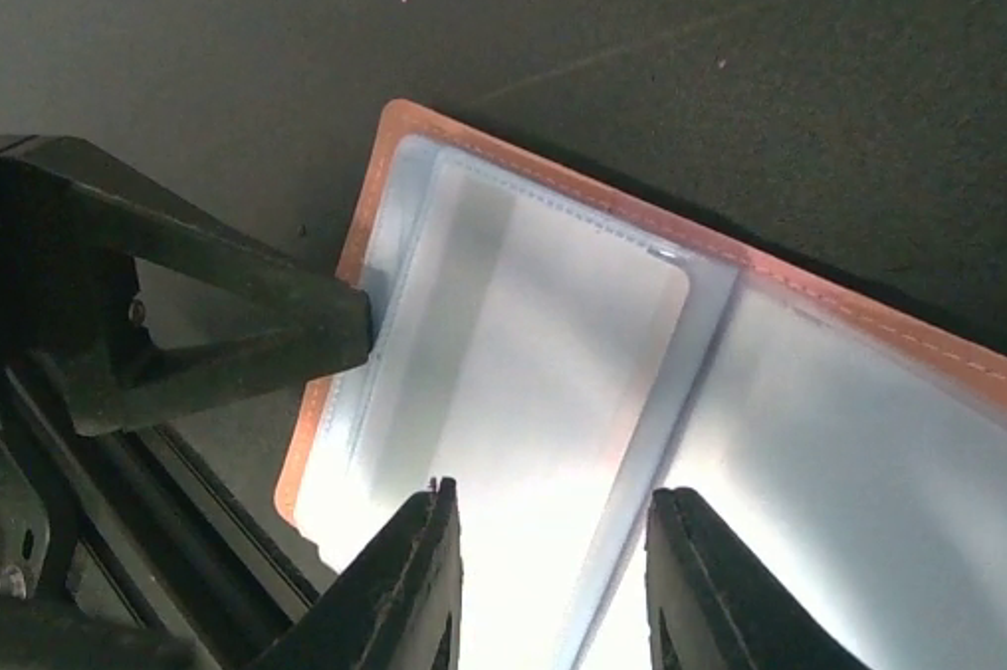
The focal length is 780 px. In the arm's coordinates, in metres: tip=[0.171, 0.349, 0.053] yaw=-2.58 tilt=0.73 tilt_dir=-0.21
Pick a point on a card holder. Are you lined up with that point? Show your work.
Card holder: pixel (585, 351)
Going straight down, the gripper lands at: (676, 470)
Offset right in the image ≈ -0.016 m
Offset up in the image ≈ 0.020 m
Image right, in the arm's axes = (cos(yaw), sin(yaw)) = (cos(-2.58), sin(-2.58)) = (-0.846, -0.533)
Image up, in the arm's axes = (-sin(yaw), cos(yaw)) = (0.533, -0.846)
Move = offset right · image right + offset up · image up = -0.016 · (-0.846, -0.533) + 0.020 · (0.533, -0.846) = (0.024, -0.008) m
Goal = tip + move = (0.171, 0.349) + (0.024, -0.008) = (0.195, 0.341) m
Length of the move = √(0.024² + (-0.008)²) = 0.025 m
Lined up (within 0.02 m)? 0.025 ≥ 0.02, so no
